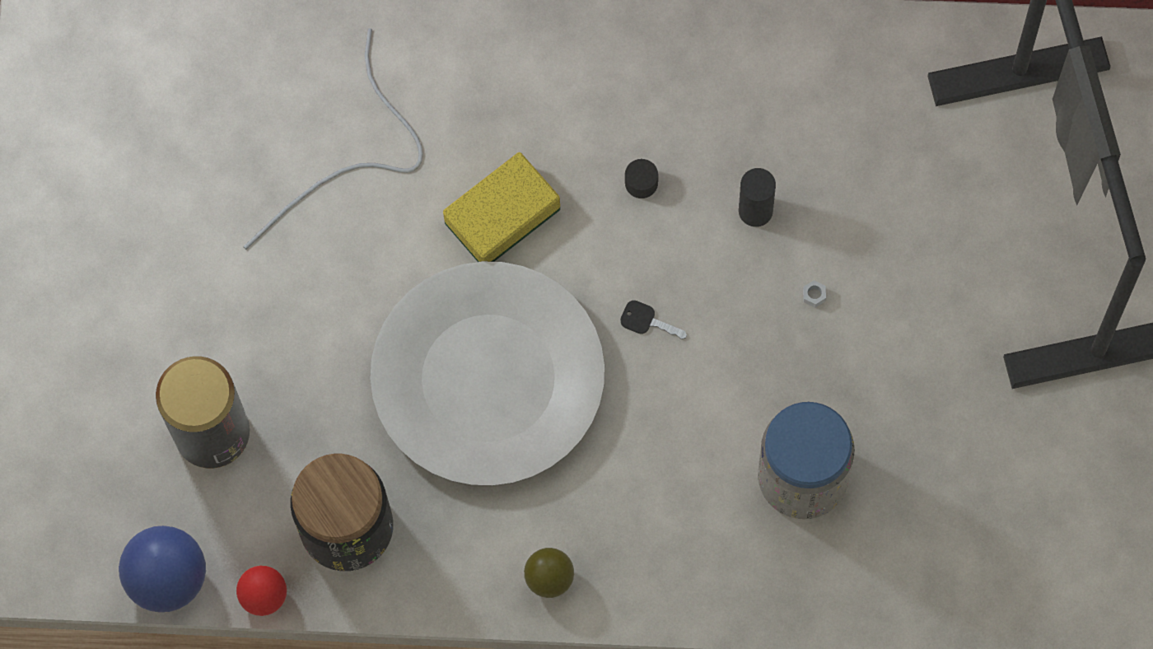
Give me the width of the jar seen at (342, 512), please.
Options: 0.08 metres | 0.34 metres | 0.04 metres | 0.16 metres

0.08 metres

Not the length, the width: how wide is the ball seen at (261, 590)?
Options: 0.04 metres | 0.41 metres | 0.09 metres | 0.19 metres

0.04 metres

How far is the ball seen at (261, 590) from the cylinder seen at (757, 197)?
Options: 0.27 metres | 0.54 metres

0.54 metres

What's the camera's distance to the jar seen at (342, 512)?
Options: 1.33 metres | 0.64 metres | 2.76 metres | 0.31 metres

2.76 metres

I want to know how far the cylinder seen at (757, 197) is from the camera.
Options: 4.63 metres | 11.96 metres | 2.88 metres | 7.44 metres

2.88 metres

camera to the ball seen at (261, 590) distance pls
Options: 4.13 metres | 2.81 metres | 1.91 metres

2.81 metres

